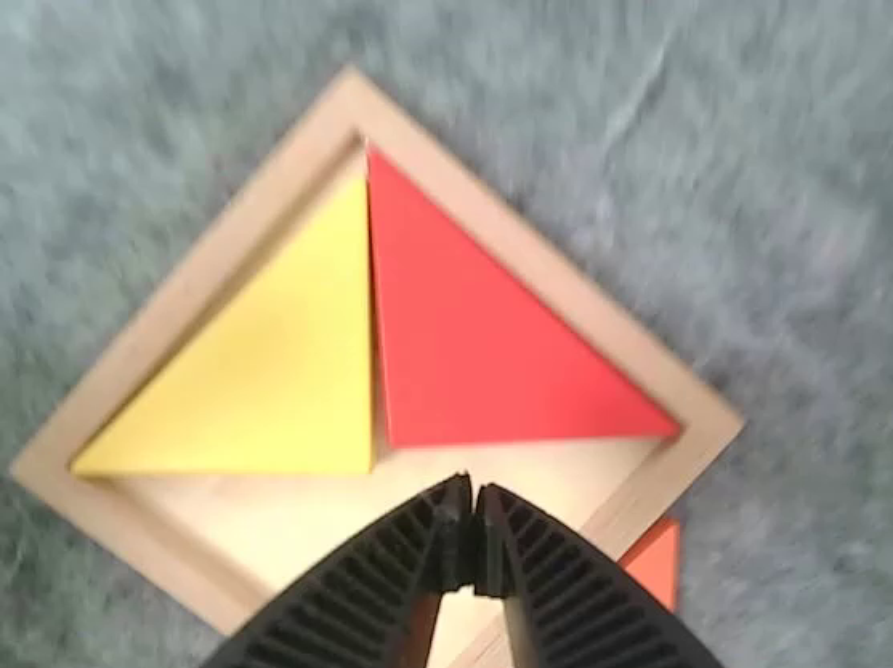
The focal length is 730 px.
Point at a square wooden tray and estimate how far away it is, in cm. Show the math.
Pixel: (222, 540)
Edges: (214, 623), (546, 244)
Apparent span = sqrt((546 - 214)**2 + (623 - 244)**2) = 504 px
Real span ~ 11.7 cm
Depth = focal length * real span / apparent span = 730 * 11.7 / 504 = 16.9 cm
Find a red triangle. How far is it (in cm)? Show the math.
Pixel: (483, 367)
Edges: (389, 440), (525, 290)
Apparent span = sqrt((525 - 389)**2 + (440 - 290)**2) = 202 px
Real span ~ 4.6 cm
Depth = focal length * real span / apparent span = 730 * 4.6 / 202 = 16.6 cm
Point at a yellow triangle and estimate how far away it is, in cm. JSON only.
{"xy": [265, 393], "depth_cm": 16.6}
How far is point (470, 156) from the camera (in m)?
0.168
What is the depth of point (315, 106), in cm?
16.4
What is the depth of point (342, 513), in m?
0.178
